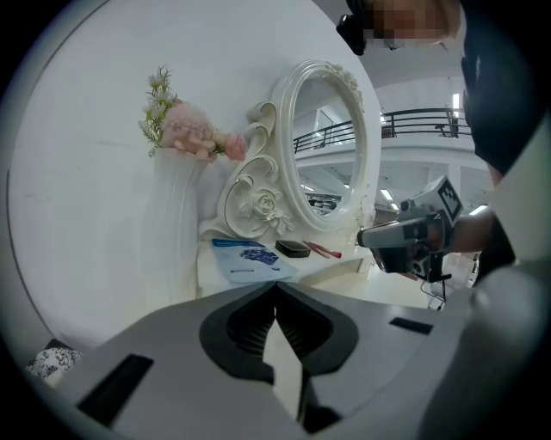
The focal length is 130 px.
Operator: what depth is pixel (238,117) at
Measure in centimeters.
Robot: Relative to the camera, pixel (238,117) sits at a depth of 23 cm.
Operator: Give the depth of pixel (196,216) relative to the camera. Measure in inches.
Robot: Pixel (196,216) is at a depth of 7 in.
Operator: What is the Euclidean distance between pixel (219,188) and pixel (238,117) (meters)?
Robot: Between pixel (219,188) and pixel (238,117), the distance is 0.16 m.
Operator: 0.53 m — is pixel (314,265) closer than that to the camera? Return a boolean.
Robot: True
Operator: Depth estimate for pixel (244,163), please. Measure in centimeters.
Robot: The distance from the camera to pixel (244,163) is 25 cm.
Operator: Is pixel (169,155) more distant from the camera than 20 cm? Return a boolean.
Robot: False
